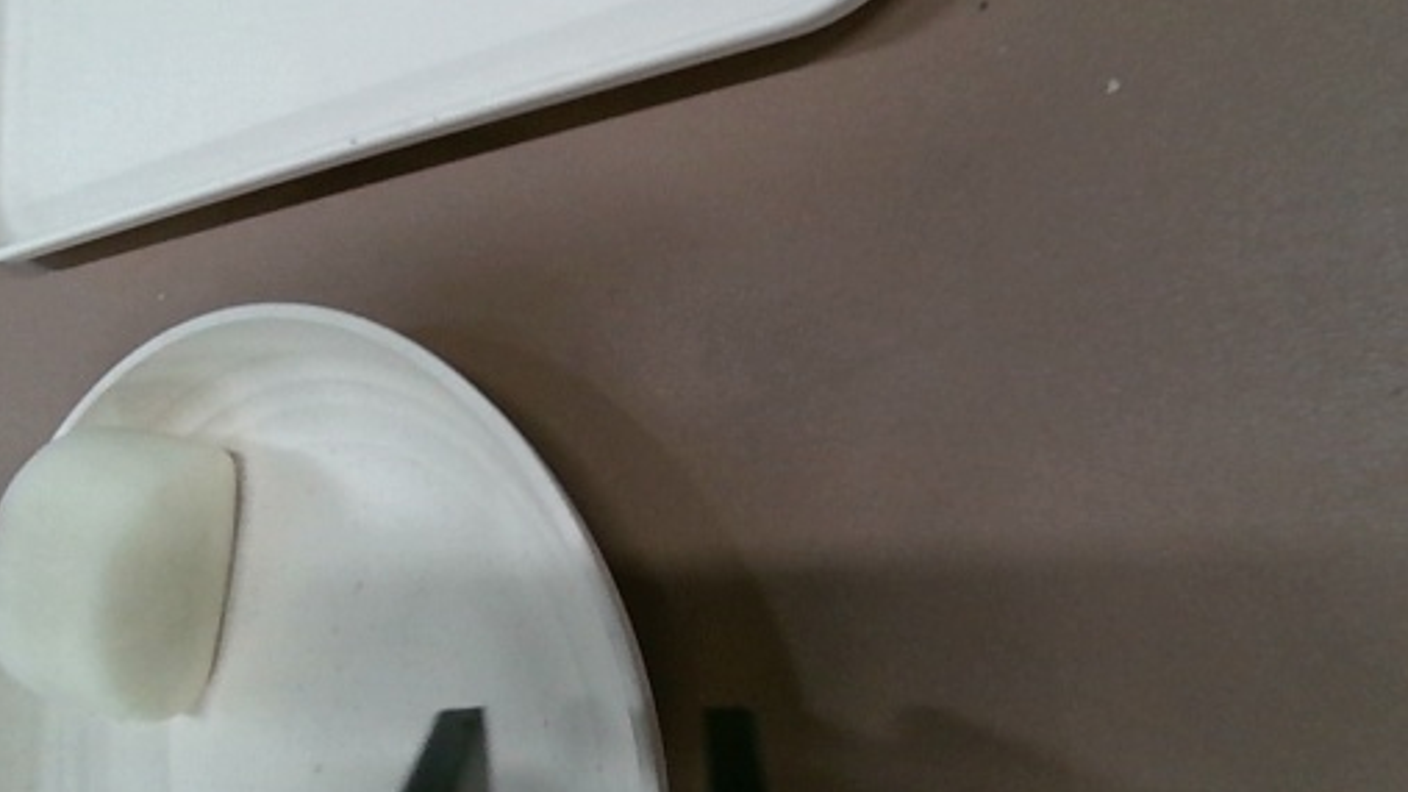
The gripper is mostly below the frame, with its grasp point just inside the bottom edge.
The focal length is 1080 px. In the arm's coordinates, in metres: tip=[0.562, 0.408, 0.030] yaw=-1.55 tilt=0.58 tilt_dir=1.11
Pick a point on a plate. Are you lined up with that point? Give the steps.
Plate: at (295, 648)
Where the gripper would land: (635, 752)
Offset right in the picture ≈ -0.086 m
Offset up in the picture ≈ 0.013 m
Picture right, in the arm's axes = (cos(yaw), sin(yaw)) = (cos(-1.55), sin(-1.55)) = (0.021, -1.000)
Picture up, in the arm's axes = (-sin(yaw), cos(yaw)) = (1.000, 0.021)
Move = offset right · picture right + offset up · picture up = -0.086 · (0.021, -1.000) + 0.013 · (1.000, 0.021) = (0.011, 0.086) m
Goal = tip + move = (0.562, 0.408) + (0.011, 0.086) = (0.573, 0.494) m
Length of the move = √(0.011² + 0.086²) = 0.087 m
Lined up (within 0.02 m)? 0.087 ≥ 0.02, so no
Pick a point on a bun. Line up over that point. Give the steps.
Bun: at (104, 565)
Where the gripper would land: (635, 752)
Offset right in the picture ≈ -0.110 m
Offset up in the picture ≈ 0.031 m
Picture right, in the arm's axes = (cos(yaw), sin(yaw)) = (cos(-1.55), sin(-1.55)) = (0.021, -1.000)
Picture up, in the arm's axes = (-sin(yaw), cos(yaw)) = (1.000, 0.021)
Move = offset right · picture right + offset up · picture up = -0.110 · (0.021, -1.000) + 0.031 · (1.000, 0.021) = (0.029, 0.111) m
Goal = tip + move = (0.562, 0.408) + (0.029, 0.111) = (0.591, 0.519) m
Length of the move = √(0.029² + 0.111²) = 0.115 m
Lined up to begin with (within 0.02 m)? 0.115 ≥ 0.02, so no
